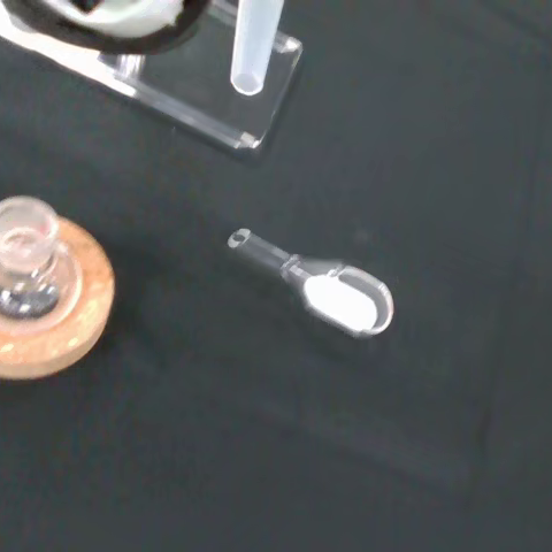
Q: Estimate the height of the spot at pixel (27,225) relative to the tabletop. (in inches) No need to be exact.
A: It's 3 inches up.
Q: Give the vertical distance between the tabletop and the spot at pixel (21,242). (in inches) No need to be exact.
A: It's 3 inches up.
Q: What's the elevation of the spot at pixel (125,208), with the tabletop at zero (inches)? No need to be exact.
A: Its height is 0 inches.
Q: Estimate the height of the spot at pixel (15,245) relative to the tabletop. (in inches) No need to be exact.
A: Its height is 3 inches.
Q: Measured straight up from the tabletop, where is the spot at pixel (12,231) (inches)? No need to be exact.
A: It's 3 inches up.
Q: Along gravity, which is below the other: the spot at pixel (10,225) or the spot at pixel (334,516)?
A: The spot at pixel (334,516) is lower.
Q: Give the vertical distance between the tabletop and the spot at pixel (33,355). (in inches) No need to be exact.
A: It's 1 inch up.
